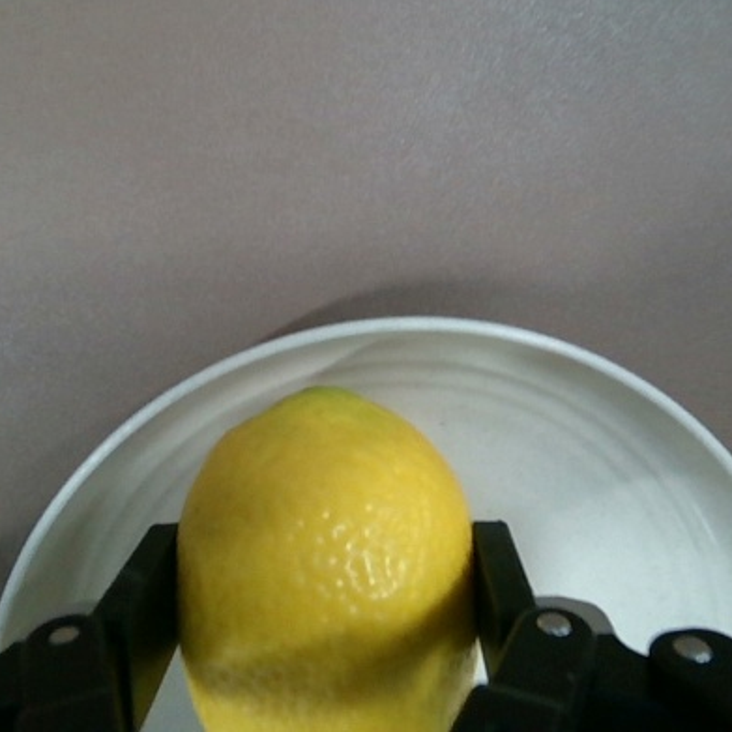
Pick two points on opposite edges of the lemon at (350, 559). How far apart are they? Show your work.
Physical span ≈ 5.6 cm
Edge pixels: (178, 559), (472, 559)
Span in the image = 472 - 178 = 294 px
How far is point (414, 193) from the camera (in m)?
0.183
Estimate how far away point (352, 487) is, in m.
0.130
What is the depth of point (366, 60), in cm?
18.0
